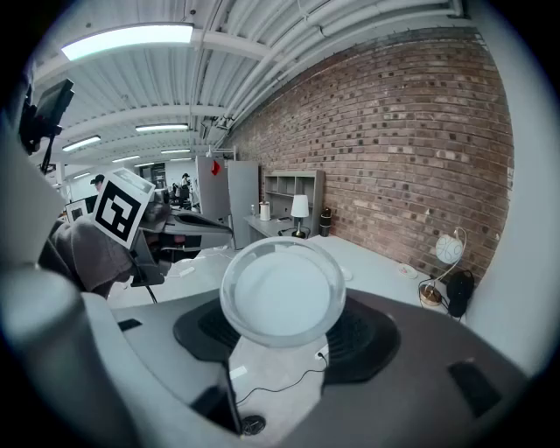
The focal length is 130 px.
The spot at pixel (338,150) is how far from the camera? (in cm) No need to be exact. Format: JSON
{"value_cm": 99}
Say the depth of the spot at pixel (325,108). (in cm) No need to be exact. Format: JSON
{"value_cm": 96}
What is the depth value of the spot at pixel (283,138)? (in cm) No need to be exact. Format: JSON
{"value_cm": 149}
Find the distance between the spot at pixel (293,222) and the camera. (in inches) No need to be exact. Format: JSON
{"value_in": 60}
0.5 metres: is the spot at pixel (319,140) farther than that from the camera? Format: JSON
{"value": true}
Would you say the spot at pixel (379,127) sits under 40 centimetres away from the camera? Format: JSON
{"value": false}
